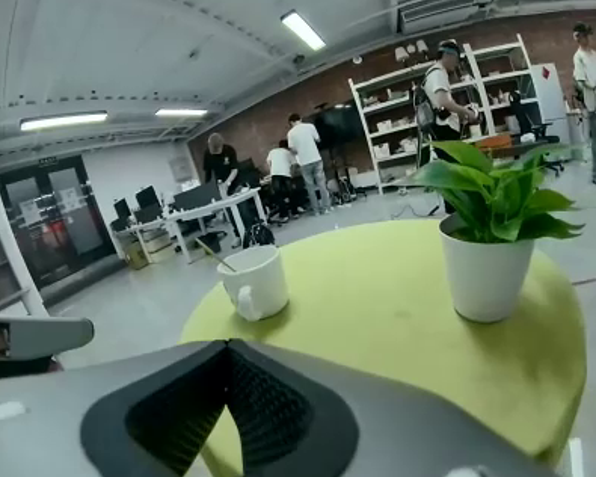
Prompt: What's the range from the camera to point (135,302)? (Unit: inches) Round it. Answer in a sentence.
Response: The depth of point (135,302) is 81 in.

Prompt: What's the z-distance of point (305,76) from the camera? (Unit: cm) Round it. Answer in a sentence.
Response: From the viewpoint of this photo, point (305,76) is 390 cm away.

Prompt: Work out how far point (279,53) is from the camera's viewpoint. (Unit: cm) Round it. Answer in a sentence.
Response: Point (279,53) sits 322 cm from the camera.

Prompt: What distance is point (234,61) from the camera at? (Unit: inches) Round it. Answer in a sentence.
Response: Point (234,61) appears at a camera distance of 118 in.

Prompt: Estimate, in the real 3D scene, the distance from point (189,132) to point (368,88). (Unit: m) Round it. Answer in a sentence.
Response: In the real scene, point (189,132) and point (368,88) are separated by 4.28 m, point to point.

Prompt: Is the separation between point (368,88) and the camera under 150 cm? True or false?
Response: false

